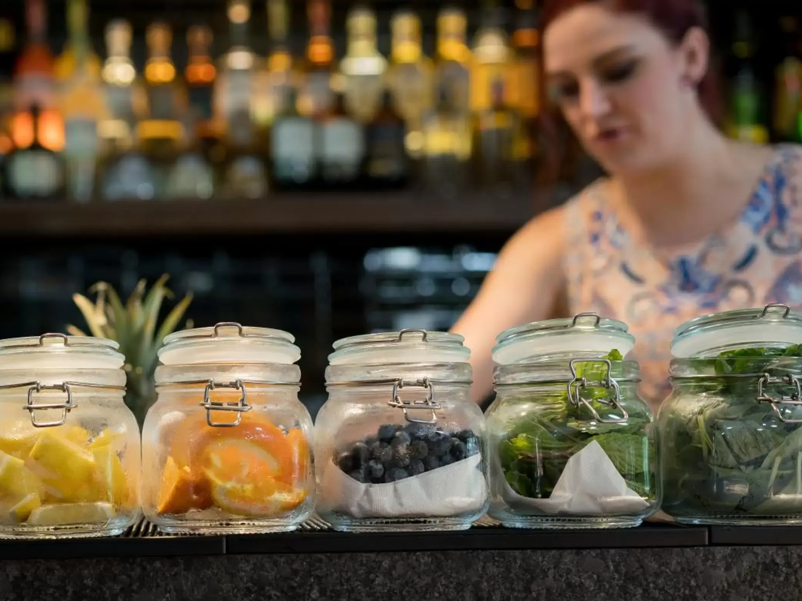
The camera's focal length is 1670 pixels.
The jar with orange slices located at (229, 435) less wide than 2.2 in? No.
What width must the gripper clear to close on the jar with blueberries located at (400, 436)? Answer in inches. 4.3
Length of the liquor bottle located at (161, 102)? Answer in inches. 9.9
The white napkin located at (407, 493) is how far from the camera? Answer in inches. 43.0
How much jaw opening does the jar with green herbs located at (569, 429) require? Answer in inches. 4.2
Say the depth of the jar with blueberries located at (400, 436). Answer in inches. 42.9
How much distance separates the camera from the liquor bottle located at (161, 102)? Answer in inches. 100.9
